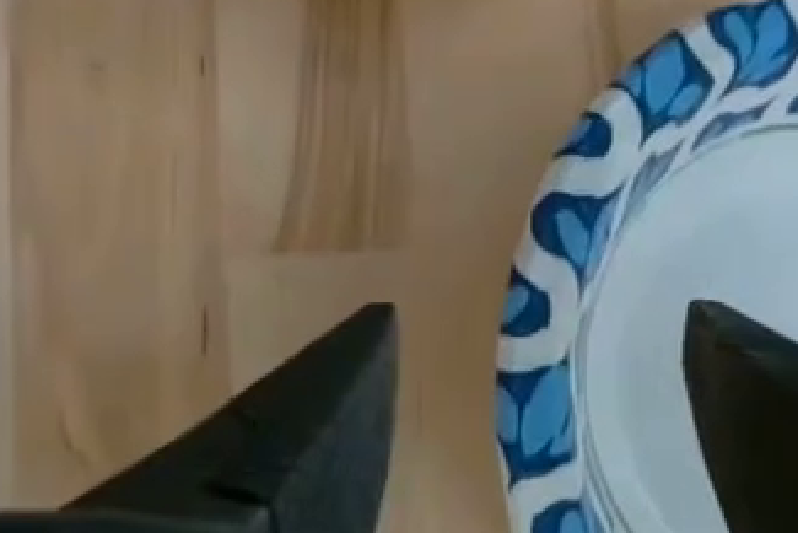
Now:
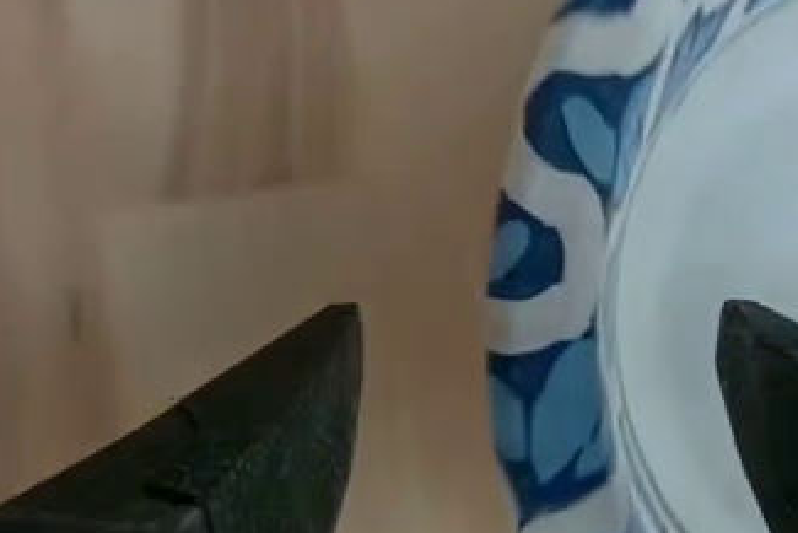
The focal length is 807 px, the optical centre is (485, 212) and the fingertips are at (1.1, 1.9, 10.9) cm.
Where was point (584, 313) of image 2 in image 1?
[561, 348]
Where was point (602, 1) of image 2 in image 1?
[587, 147]
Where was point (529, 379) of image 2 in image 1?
[522, 390]
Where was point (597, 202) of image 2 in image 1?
[574, 277]
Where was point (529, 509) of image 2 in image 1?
[516, 475]
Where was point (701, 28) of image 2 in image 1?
[655, 164]
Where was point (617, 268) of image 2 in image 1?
[588, 322]
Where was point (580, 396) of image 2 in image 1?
[555, 404]
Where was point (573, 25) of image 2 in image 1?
[566, 162]
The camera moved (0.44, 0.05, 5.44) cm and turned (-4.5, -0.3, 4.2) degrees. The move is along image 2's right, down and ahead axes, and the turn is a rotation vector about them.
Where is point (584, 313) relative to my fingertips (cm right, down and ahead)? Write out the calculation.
Same point in image 1: (561, 348)
Lens distortion: small
With the camera's turn undone = (561, 348) rotated by (4.5, 0.3, -4.2) degrees = (572, 278)
Disparity in y = 278 - 313 = -35 px
Pixels from centre = 278 - 212 = 66 px
Depth = (focal length · move down - pixels from centre · move ahead) / disparity = (807 · 0.05 - 66 · 5.44) / (-35) = (40.35 - 359.04) / (-35) = -318.69 / (-35) = 9.1 cm
Right of the camera = (x - centre x) · depth / focal length = (584 - 485) · 9.1 / 807 = 1.1 cm
Down from the camera = (y - centre y) · depth / focal length = (313 - 212) · 9.1 / 807 = 1.1 cm
From the fingertips = (right, down, depth) - fingertips = (1.1, 1.1, 9.1) - (1.1, 1.9, 10.9) = (0.0, -0.8, -1.8) cm
Is that point where the fingertips would close? maybe
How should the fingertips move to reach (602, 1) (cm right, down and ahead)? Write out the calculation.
Same point in image 1: (587, 147)
Lens distortion: small
With the camera's turn undone = (587, 147) rotated by (4.5, 0.3, -4.2) degrees = (585, 75)
Disparity in y = 75 - 1 = 74 px
Pixels from centre = 75 - 212 = -137 px
Depth = (focal length · move down - pixels from centre · move ahead) / disparity = (807 · 0.05 - (-137) · 5.44) / 74 = (40.35 - (-745.28)) / 74 = 785.63 / 74 = 10.6 cm
Right of the camera = (x - centre x) · depth / focal length = (602 - 485) · 10.6 / 807 = 1.5 cm
Down from the camera = (y - centre y) · depth / focal length = (1 - 212) · 10.6 / 807 = -2.8 cm
From the fingertips = (right, down, depth) - fingertips = (1.5, -2.8, 10.6) - (1.1, 1.9, 10.9) = (0.4, -4.7, -0.3) cm
Is that point where the fingertips would close? no
